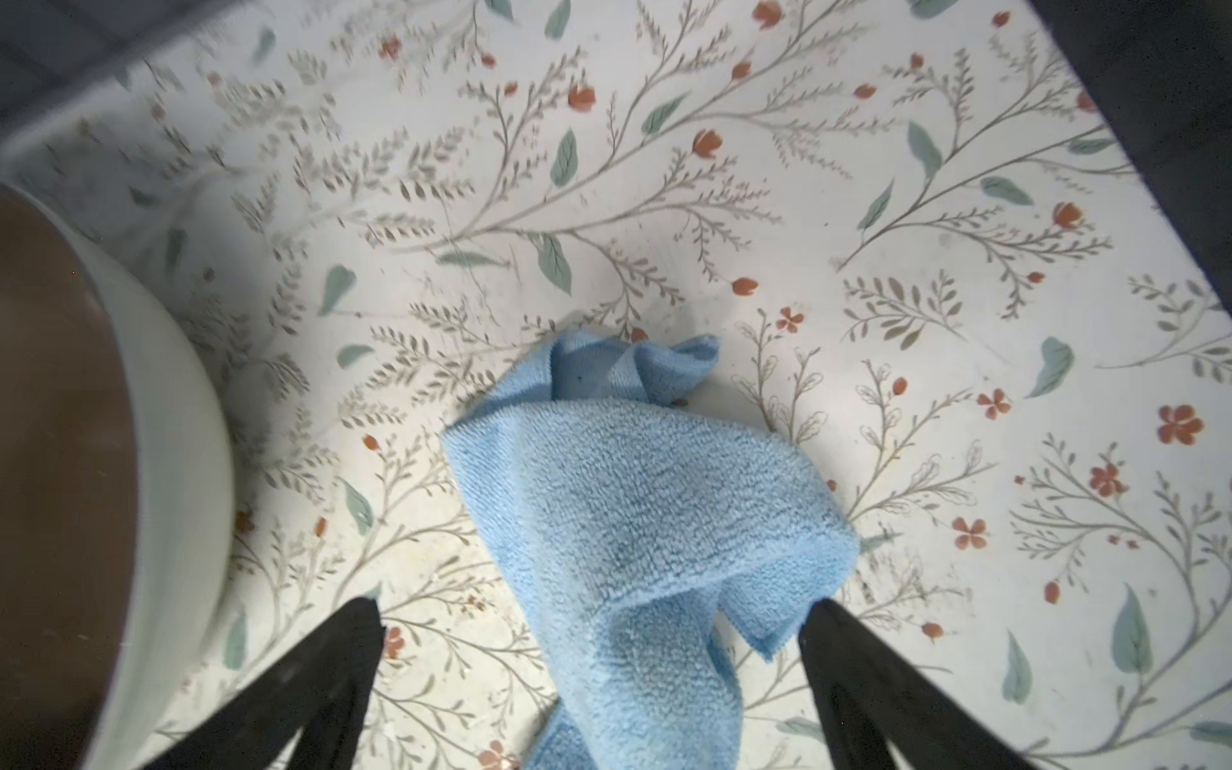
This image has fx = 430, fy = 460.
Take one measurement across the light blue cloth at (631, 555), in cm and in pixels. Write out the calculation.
Physical span ≈ 14.2 cm
Edges: (511, 586), (834, 505)
Span in the image = √((834 − 511)² + (586 − 505)²) = 333 px
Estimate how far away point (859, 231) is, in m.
0.211
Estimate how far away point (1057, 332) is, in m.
0.193
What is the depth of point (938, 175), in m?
0.208
